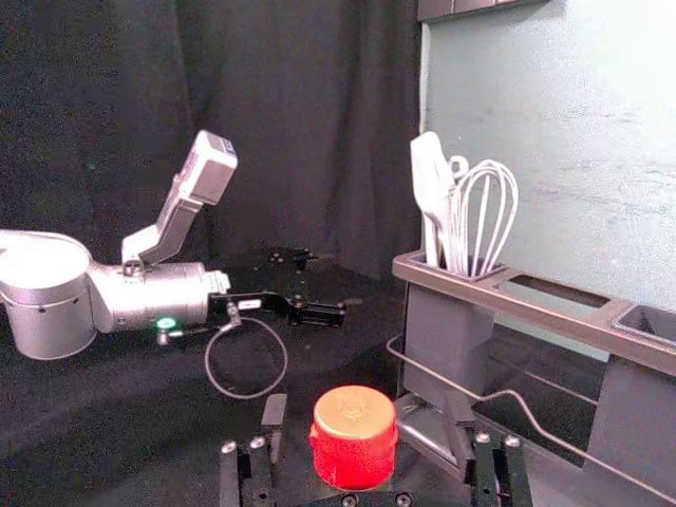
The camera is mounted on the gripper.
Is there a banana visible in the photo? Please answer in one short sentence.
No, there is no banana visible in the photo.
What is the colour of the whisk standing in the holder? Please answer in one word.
White
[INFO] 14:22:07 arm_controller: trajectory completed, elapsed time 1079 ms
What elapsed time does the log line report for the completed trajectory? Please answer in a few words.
1079 ms
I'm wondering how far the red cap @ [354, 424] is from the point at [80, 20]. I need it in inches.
about 28.8 inches
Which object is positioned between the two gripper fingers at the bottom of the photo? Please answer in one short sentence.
A red cylindrical object is between the two gripper fingers.
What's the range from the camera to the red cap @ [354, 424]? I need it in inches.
about 5.4 inches
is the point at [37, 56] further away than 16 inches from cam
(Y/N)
Y
